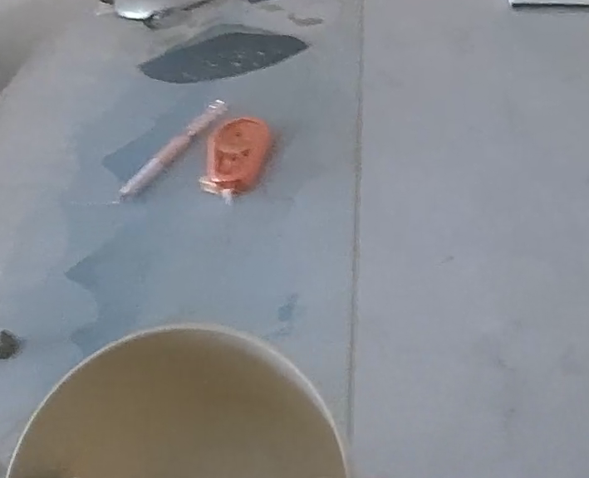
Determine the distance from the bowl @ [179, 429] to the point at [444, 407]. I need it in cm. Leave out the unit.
18.9

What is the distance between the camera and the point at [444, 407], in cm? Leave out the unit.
33.1

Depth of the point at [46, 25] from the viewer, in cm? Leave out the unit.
108.3

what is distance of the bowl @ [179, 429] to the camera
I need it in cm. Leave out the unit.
19.1

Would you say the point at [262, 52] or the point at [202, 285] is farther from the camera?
point at [262, 52]

